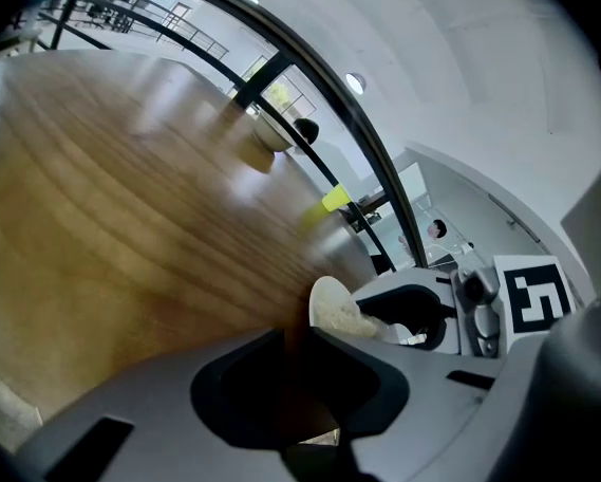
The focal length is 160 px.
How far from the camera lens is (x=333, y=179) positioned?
63.6cm

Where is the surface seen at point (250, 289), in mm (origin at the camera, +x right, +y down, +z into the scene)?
(-39, 38, 120)

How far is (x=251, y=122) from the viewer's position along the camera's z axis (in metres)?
0.377

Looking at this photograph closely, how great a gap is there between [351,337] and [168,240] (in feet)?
0.425

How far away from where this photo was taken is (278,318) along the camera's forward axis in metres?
0.125

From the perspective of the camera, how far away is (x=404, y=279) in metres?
0.142

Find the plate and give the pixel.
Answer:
(325, 297)

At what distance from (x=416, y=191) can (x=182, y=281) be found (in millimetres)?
4428

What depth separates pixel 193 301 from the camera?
8.1cm

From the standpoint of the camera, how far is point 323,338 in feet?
0.280

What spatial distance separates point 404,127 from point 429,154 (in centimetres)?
101.6

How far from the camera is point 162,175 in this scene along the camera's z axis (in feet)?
0.333

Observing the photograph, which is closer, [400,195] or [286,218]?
[286,218]

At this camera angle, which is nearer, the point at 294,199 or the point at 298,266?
the point at 298,266

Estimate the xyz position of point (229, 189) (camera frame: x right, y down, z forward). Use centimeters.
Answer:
(-7.7, -5.7, 16.3)

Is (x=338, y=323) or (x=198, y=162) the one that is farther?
(x=198, y=162)

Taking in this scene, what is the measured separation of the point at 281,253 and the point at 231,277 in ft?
0.244

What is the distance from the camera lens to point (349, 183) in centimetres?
260.7
